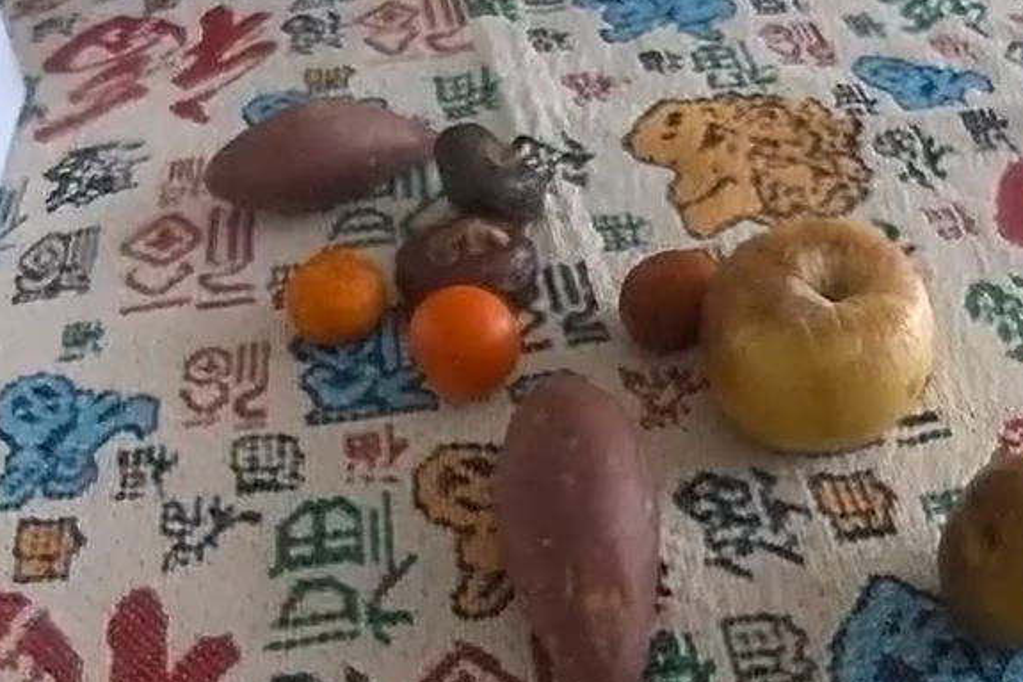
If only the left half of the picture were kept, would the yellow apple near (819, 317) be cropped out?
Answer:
Yes
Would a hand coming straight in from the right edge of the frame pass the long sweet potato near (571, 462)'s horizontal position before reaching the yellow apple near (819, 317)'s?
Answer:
No
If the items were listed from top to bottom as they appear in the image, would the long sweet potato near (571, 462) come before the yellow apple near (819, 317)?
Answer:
No
